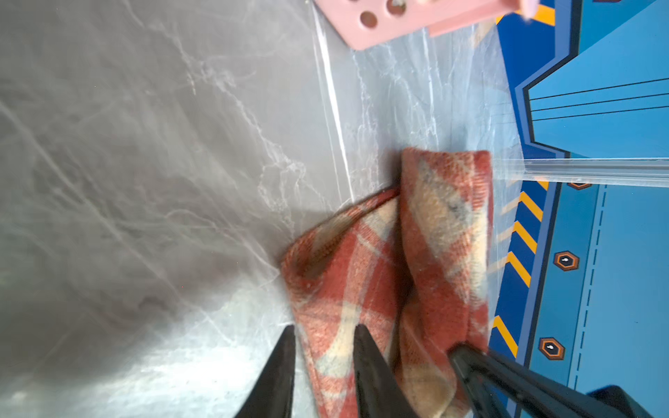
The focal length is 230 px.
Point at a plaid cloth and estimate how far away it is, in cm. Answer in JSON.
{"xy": [386, 269], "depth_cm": 16.9}
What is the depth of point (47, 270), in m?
0.07
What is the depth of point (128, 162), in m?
0.08
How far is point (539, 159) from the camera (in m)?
0.64
